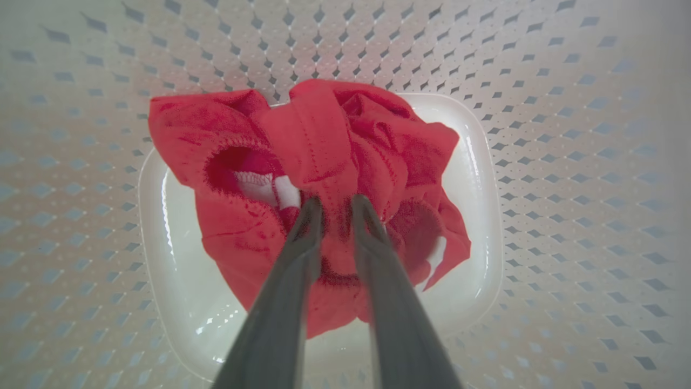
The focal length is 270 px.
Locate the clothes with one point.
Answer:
[334,135]

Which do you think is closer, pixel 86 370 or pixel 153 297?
pixel 86 370

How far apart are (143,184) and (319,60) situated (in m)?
0.144

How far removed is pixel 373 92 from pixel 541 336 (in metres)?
0.186

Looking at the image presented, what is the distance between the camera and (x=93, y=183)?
5.59 inches

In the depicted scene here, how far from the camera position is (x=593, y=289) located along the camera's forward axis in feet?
0.467

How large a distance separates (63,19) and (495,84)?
0.727 feet

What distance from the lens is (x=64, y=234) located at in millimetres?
126

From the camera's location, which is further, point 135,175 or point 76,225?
point 135,175

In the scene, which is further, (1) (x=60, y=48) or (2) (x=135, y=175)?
(2) (x=135, y=175)

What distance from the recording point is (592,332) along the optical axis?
0.452 ft

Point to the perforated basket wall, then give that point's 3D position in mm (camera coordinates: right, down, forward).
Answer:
(539, 81), at (113, -62, 150)

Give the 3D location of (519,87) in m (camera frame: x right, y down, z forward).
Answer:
(0.109, -0.062, 0.162)

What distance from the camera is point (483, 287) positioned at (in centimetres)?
21.6

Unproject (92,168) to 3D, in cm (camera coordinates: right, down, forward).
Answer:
(-13.8, -1.1, 14.0)

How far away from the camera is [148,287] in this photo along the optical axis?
0.176 metres

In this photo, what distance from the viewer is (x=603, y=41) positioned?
11.6 cm

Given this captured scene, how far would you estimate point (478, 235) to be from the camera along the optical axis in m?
0.222

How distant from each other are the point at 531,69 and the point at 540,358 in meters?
0.170
